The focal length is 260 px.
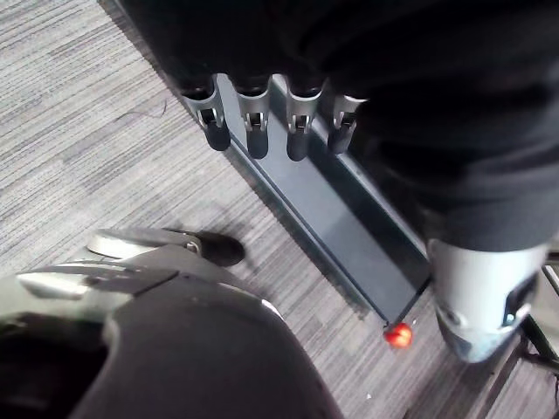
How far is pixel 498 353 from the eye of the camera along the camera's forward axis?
75.5 cm

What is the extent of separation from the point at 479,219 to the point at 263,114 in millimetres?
116

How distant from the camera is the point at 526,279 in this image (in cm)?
7.7

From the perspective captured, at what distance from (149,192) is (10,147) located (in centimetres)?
25.0

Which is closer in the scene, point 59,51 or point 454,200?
point 454,200

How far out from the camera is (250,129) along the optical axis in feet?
0.507

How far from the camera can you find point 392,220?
21.17 inches

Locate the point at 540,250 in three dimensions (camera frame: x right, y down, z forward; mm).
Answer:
(68, 9, 71)

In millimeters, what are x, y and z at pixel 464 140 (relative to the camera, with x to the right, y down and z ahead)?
(36, -16, 54)

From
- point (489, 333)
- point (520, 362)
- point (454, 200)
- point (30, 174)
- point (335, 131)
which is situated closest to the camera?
point (454, 200)

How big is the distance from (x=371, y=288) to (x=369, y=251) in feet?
0.227

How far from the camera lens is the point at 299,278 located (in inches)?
24.33

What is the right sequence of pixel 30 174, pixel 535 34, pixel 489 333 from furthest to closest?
pixel 30 174, pixel 489 333, pixel 535 34

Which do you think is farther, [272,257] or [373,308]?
[272,257]

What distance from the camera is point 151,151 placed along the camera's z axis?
0.556 meters

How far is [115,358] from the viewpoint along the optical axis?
0.085m

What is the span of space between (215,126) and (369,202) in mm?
434

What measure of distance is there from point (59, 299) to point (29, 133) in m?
0.575

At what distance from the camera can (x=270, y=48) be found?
73 mm

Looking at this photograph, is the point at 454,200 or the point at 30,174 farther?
the point at 30,174

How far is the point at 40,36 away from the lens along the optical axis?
1.704ft

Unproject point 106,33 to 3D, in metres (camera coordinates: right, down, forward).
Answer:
(-0.379, -0.384, 0.555)

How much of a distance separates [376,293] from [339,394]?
11.16 inches
